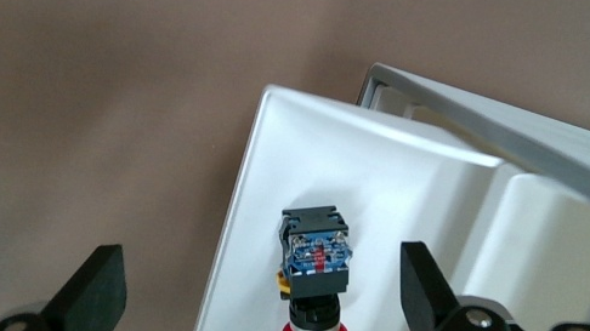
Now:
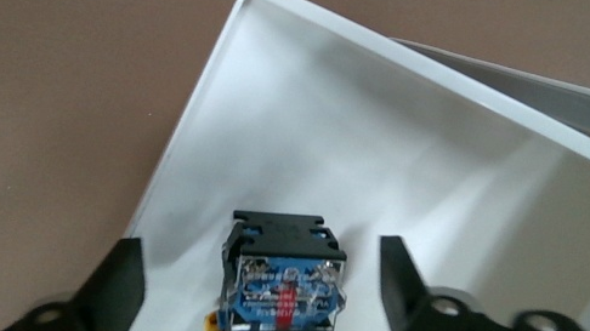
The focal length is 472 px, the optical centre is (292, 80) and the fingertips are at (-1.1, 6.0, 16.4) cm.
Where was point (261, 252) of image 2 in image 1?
[300, 232]
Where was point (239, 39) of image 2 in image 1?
[269, 116]
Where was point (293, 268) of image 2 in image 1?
[319, 238]
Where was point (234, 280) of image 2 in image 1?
[288, 249]
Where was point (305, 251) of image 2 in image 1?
[325, 228]
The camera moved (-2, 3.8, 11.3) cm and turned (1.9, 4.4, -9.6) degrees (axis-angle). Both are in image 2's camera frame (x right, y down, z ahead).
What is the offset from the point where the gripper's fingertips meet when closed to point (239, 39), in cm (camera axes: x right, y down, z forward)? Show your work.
In image 1: (269, 116)
Lens distortion: small
With the camera's turn undone = (269, 116) rotated by (-1.9, -4.4, 9.6) degrees = (225, 125)
Parallax in y = 125 − 39 = 86 px
Pixels from centre = 125 − 80 = 45 px
Depth = (focal length × move down − pixels from centre × move ahead) ÷ parallax = (472 × 3.8 − 45 × 11.3) ÷ 86 = (1793.6 − 508.5) ÷ 86 = 1285.1 ÷ 86 = 14.9 cm
Right of the camera = (x − centre x) × depth ÷ focal length = (239 − 292) × 14.9 ÷ 472 = -1.7 cm
Down from the camera = (y − centre y) × depth ÷ focal length = (39 − 80) × 14.9 ÷ 472 = -1.3 cm
Offset = (right, down, depth) − fingertips = (-1.7, -1.3, 14.9) − (-1.1, 6.0, 16.4) = (-0.6, -7.3, -1.5) cm
Would the fingertips close on that exact spot? no
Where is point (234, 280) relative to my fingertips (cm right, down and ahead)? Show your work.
In image 1: (288, 249)
Lens distortion: small
With the camera's turn undone = (288, 249) rotated by (-1.9, -4.4, 9.6) degrees = (222, 262)
Parallax in y = 262 − 280 = -18 px
Pixels from centre = 262 − 80 = 182 px
Depth = (focal length × move down − pixels from centre × move ahead) ÷ parallax = (472 × 3.8 − 182 × 11.3) ÷ (-18) = (1793.6 − 2056.6) ÷ (-18) = -263 ÷ (-18) = 14.6 cm
Right of the camera = (x − centre x) × depth ÷ focal length = (234 − 292) × 14.6 ÷ 472 = -1.8 cm
Down from the camera = (y − centre y) × depth ÷ focal length = (280 − 80) × 14.6 ÷ 472 = 6.2 cm
Offset = (right, down, depth) − fingertips = (-1.8, 6.2, 14.6) − (-1.1, 6.0, 16.4) = (-0.7, 0.2, -1.8) cm
Would the fingertips close on that exact spot? yes
